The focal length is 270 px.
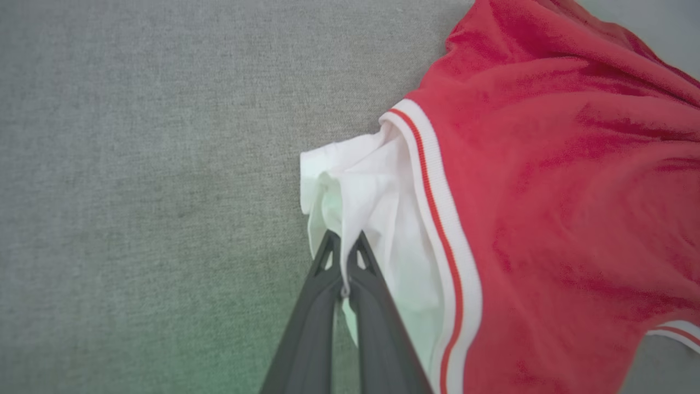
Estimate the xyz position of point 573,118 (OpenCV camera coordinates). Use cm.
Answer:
(14.4, -4.5, 16.7)

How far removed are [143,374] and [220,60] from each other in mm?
150

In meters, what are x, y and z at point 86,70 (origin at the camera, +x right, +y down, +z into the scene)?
(-0.135, -0.061, 0.133)

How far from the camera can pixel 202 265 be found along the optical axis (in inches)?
4.44

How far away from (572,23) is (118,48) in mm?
288

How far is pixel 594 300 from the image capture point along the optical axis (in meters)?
0.138

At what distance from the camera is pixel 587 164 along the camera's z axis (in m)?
0.162

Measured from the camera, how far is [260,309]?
0.368 feet

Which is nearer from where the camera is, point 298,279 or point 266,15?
point 298,279

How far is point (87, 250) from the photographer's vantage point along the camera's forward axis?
0.349 feet

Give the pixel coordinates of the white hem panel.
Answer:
(377, 192)

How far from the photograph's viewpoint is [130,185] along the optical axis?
0.117m

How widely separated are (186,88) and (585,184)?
0.760 feet

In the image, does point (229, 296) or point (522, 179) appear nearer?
point (229, 296)

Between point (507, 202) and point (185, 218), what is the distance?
0.163m

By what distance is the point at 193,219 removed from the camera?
0.384 ft

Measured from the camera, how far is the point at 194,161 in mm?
125

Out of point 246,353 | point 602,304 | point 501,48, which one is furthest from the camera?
point 501,48
